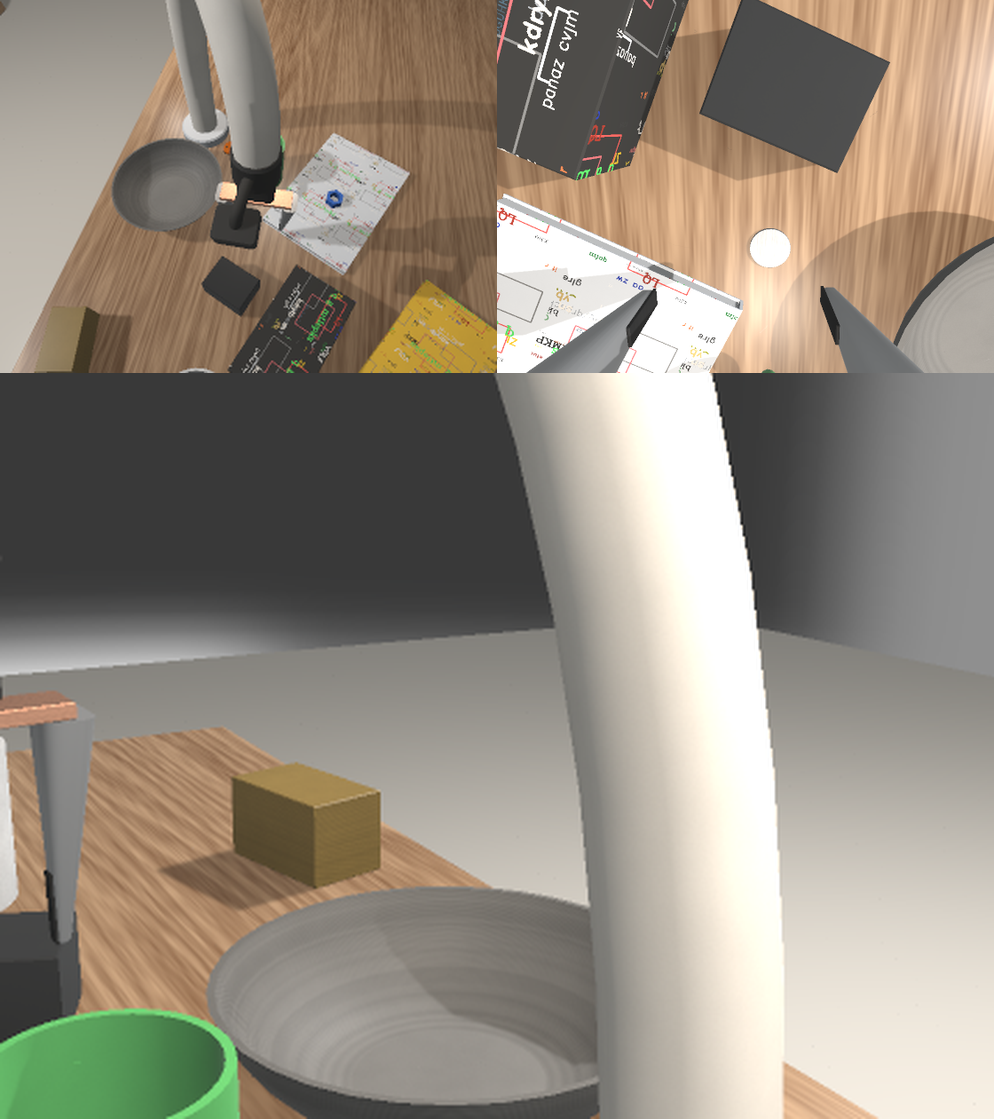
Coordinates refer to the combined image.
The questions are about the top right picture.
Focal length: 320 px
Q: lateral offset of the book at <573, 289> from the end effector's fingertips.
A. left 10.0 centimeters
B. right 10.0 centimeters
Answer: A
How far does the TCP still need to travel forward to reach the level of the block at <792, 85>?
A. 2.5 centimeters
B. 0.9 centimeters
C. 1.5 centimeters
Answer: A
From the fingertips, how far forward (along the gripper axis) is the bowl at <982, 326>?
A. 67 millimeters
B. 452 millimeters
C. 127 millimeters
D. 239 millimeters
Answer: A
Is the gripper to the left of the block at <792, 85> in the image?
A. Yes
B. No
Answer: A
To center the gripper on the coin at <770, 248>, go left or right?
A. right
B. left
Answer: A
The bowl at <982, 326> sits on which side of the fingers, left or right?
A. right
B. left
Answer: A
